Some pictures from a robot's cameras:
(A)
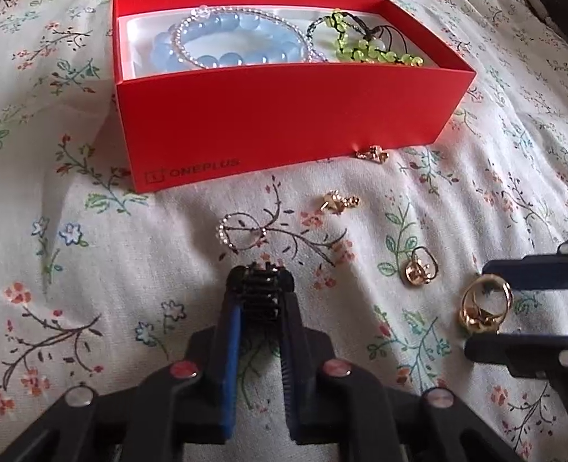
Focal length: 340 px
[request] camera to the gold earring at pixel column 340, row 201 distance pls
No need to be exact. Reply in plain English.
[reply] 153 mm from the camera.
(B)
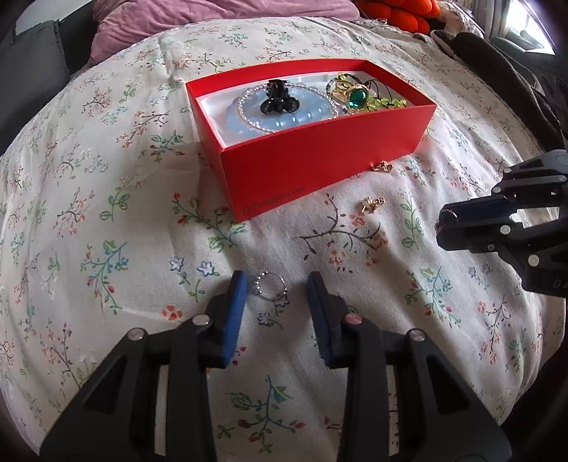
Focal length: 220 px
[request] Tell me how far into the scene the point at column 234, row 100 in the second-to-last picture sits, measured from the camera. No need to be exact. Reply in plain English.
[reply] Approximately 115 mm.
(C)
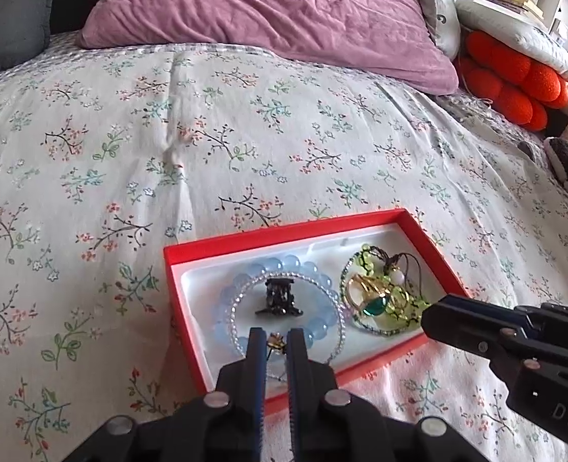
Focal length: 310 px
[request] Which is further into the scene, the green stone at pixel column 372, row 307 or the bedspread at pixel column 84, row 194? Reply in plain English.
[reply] The bedspread is deeper.
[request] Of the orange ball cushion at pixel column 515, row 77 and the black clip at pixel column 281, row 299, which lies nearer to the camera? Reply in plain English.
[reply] The black clip is closest.
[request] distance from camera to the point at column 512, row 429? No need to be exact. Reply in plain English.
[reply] It's roughly 167 mm from the lens.
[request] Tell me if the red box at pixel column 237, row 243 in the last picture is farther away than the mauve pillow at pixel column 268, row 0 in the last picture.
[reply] no
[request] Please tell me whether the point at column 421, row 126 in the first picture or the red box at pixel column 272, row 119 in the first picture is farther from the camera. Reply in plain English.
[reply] The point at column 421, row 126 in the first picture.
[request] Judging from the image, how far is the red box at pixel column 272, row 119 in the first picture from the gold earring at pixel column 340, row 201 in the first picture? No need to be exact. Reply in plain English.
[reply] My estimate is 49 mm.
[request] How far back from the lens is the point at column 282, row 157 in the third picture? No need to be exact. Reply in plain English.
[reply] Its depth is about 313 mm.
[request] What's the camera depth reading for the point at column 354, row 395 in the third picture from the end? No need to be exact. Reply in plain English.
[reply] Depth: 70 mm.
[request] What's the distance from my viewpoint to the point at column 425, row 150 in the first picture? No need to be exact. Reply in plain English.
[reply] Roughly 190 mm from the viewpoint.
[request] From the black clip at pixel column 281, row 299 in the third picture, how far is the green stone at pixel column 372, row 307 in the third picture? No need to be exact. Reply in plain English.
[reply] Around 56 mm, point to point.
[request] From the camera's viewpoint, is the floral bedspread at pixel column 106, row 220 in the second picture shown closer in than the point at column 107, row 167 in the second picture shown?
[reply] yes
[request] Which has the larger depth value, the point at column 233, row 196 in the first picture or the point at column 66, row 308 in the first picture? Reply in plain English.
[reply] The more distant is the point at column 233, row 196 in the first picture.
